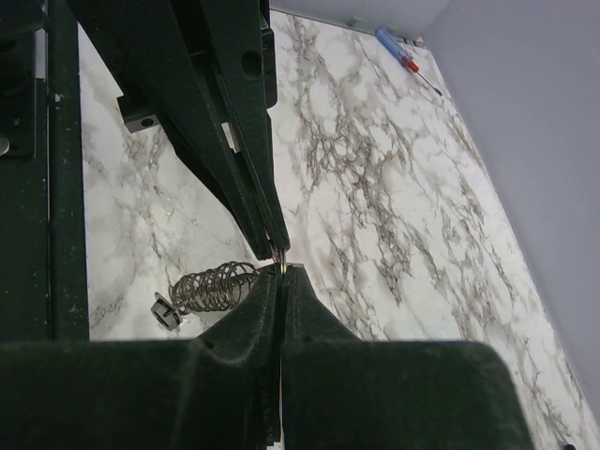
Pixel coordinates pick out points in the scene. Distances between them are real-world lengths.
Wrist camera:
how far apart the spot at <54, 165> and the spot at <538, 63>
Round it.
78 centimeters.
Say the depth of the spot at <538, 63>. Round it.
66 centimeters.
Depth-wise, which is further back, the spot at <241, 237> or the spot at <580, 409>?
The spot at <580, 409>.
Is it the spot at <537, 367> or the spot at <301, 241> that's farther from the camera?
The spot at <537, 367>.
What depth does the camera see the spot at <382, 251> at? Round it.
54 centimeters.
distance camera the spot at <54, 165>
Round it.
40 centimeters.
